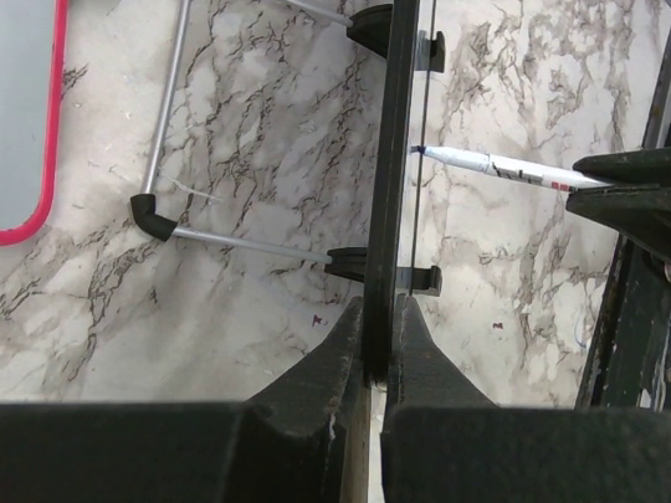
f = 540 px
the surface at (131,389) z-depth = 25.3 cm.
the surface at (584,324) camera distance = 40.4 cm.
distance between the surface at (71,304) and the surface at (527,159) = 32.6 cm.
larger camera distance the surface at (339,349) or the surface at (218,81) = The surface at (218,81).
